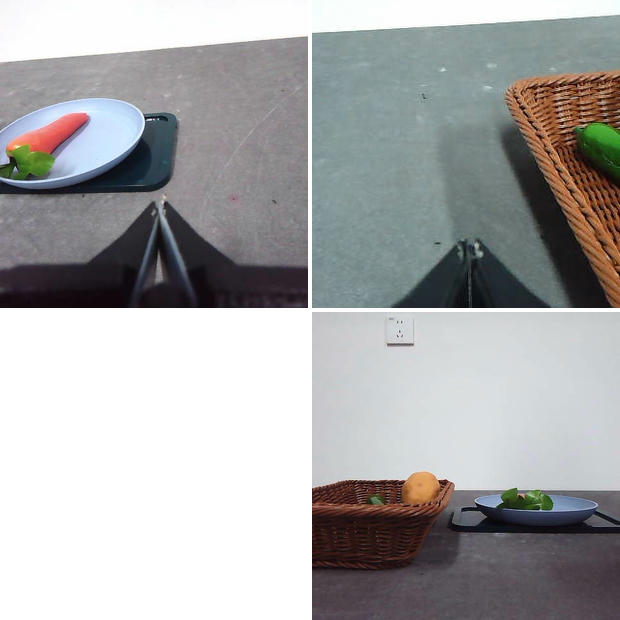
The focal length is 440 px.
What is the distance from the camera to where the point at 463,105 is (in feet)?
1.608

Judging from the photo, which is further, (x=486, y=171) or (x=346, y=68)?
(x=346, y=68)

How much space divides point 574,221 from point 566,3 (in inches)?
24.30

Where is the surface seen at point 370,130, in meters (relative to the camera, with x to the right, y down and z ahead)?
(-0.096, -0.024, 0.446)

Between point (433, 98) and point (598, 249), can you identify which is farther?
point (433, 98)

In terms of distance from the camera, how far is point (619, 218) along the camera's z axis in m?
0.303

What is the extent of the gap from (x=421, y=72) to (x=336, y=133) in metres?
0.173

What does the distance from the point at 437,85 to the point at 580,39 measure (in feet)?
0.870

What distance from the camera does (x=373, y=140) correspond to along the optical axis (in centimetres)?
42.7

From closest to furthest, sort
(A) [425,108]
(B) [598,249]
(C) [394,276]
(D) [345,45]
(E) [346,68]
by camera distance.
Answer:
(B) [598,249] < (C) [394,276] < (A) [425,108] < (E) [346,68] < (D) [345,45]

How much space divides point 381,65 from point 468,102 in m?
0.167

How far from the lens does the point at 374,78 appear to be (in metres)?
0.562

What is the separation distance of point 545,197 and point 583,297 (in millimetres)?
99

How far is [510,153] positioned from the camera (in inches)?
15.83

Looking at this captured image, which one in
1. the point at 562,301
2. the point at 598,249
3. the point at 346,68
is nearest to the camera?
the point at 598,249

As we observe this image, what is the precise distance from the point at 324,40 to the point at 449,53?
21.1cm

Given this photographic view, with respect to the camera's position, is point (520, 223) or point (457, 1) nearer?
point (520, 223)

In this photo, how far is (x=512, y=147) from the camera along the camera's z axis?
410mm

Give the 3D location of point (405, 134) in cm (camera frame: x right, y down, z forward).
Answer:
(-6.0, -2.0, 43.7)

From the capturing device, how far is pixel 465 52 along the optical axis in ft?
2.078

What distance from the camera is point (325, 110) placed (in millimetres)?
488

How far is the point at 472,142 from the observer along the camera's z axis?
419 mm

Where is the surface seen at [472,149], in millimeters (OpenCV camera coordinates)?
(6, -4, 409)
